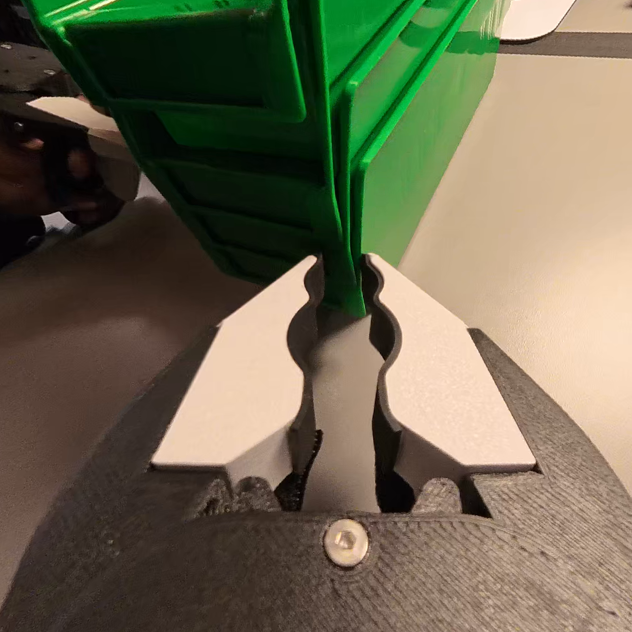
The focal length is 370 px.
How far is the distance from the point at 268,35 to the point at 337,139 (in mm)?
32

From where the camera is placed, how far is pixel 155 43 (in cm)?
9.9

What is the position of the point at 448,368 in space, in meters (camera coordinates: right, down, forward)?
(0.031, 0.012, 0.083)

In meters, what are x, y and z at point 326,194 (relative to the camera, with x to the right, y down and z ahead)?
(0.004, -0.039, 0.115)

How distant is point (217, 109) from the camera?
0.341 feet

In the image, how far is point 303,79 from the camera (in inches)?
3.46

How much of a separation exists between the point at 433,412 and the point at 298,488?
114mm

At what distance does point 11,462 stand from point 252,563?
0.773 ft

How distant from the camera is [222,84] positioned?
0.320ft

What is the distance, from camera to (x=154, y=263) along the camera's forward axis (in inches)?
11.21

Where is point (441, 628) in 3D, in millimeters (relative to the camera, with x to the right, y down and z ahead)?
(15, 37, 45)

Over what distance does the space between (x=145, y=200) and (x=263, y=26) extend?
29.6cm

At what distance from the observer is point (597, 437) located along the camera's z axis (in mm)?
144

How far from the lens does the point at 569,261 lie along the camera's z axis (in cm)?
18.8

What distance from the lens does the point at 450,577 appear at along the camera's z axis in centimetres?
4.9

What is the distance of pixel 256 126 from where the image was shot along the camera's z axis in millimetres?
113

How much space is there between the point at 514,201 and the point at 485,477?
0.212 metres

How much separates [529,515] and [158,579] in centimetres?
5.4
